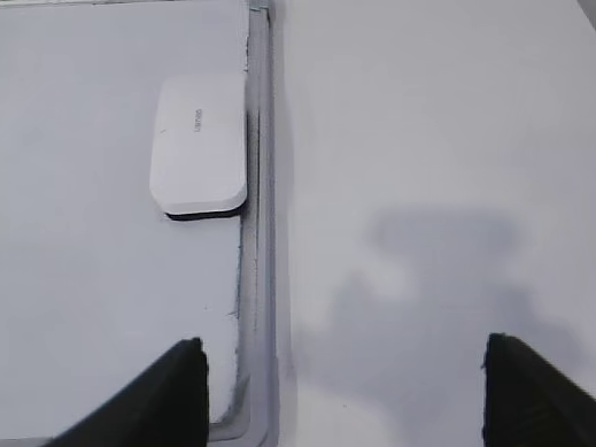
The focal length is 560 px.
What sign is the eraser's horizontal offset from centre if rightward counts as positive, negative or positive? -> negative
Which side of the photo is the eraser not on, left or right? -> right
